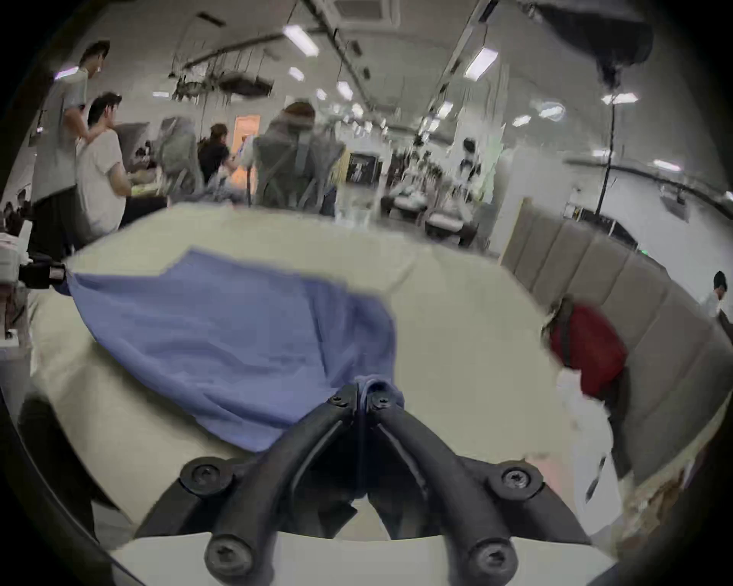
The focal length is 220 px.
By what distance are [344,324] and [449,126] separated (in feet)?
27.030

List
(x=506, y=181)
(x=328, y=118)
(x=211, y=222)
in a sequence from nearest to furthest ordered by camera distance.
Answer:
(x=211, y=222)
(x=506, y=181)
(x=328, y=118)

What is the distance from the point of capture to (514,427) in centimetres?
24.9

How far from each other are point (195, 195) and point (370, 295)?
5.486 feet

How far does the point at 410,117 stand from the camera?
230.13 inches

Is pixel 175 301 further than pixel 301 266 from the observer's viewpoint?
No

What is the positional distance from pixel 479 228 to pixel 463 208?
0.797m

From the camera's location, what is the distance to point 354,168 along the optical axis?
22.230ft

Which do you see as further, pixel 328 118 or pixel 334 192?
pixel 328 118

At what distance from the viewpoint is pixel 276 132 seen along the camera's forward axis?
844 mm

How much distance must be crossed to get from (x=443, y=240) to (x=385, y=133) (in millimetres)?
6032

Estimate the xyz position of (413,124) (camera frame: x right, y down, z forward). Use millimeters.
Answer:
(1621, -5882, 5952)

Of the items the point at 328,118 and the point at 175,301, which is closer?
the point at 175,301

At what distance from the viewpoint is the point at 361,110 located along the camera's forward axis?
5951 millimetres

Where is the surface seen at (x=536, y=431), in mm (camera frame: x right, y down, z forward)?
(281, 230, 237)

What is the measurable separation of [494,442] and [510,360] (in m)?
0.206

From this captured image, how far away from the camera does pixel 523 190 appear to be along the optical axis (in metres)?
2.214

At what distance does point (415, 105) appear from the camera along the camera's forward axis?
5570mm

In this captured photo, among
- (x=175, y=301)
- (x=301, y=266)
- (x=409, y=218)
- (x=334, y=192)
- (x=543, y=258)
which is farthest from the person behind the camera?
(x=409, y=218)

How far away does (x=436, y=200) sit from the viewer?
3.702m

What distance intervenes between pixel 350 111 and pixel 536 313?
8615 millimetres

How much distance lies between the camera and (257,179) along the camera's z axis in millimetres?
1118

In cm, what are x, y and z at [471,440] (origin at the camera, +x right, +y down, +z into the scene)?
(14.5, 20.4, 23.3)
